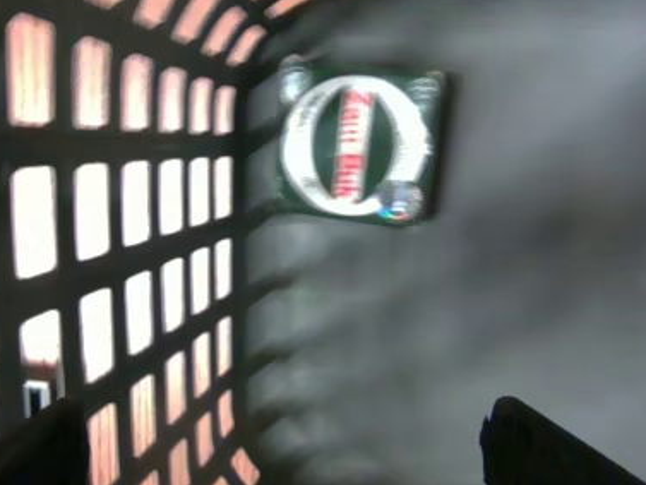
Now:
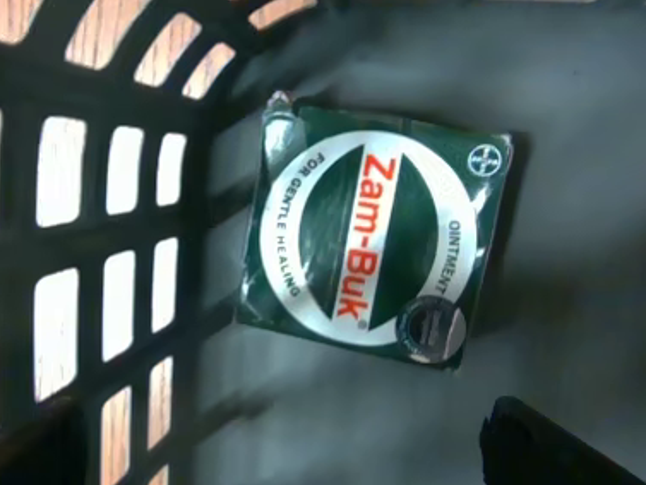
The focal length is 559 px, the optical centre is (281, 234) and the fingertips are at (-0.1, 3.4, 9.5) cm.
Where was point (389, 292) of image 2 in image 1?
[370, 179]
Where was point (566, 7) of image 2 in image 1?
out of view
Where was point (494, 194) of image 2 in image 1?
[433, 110]
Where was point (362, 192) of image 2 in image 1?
[348, 116]
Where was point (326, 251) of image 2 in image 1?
[327, 155]
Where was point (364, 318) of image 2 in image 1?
[356, 196]
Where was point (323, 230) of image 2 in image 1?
[324, 142]
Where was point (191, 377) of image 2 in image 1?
[242, 257]
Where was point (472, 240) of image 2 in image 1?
[420, 142]
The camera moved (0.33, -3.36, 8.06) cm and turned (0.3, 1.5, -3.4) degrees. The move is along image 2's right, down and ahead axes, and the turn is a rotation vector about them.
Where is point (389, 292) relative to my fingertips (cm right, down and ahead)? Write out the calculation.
Match in image 1: (370, 179)
Lens distortion: small
Without the rotation = (370, 179) rotated by (-0.3, -1.5, 3.4) degrees = (358, 187)
Disparity in y = 187 - 292 = -105 px
Pixels from centre = 187 - 234 = -47 px
Depth = (focal length * move down - pixels from centre * move ahead) / disparity = (559 * (-3.36) - (-47) * 8.06) / (-105) = (-1878.24 - (-378.82)) / (-105) = -1499.42 / (-105) = 14.3 cm
Right of the camera = (x - centre x) * depth / focal length = (389 - 281) * 14.3 / 559 = 2.8 cm
Down from the camera = (y - centre y) * depth / focal length = (292 - 234) * 14.3 / 559 = 1.5 cm
Offset = (right, down, depth) - fingertips = (2.8, 1.5, 14.3) - (-0.1, 3.4, 9.5) = (2.9, -1.9, 4.8) cm
Between the fingers? no
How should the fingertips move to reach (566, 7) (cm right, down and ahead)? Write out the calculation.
Match in image 1: out of view, so can't triangulate
Depth by eye ~ 14.6 cm
Right of the camera = (x - centre x) * depth / focal length = (566 - 281) * 14.6 / 559 = 7.4 cm
Down from the camera = (y - centre y) * depth / focal length = (7 - 234) * 14.6 / 559 = -5.9 cm
Offset = (right, down, depth) - fingertips = (7.4, -5.9, 14.6) - (-0.1, 3.4, 9.5) = (7.5, -9.3, 5.1) cm
Between the fingers? no
